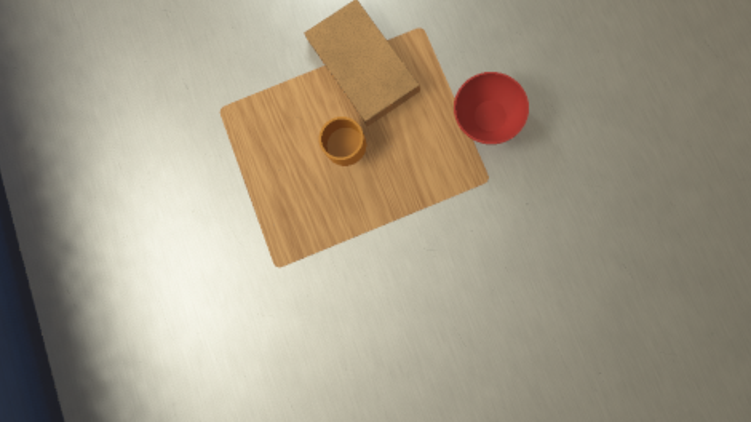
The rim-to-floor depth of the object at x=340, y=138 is 4.1 cm.
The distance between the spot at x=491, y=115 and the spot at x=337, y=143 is 22.3 cm.
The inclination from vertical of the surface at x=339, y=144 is 90 degrees.
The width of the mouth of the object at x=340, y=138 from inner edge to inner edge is 5.5 cm.
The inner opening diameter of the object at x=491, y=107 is 9.8 cm.
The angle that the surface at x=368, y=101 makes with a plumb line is 90 degrees.
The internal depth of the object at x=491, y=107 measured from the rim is 4.2 cm.
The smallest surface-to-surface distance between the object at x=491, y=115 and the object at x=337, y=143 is 12.8 cm.
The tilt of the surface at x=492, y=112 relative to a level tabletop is 0 degrees.
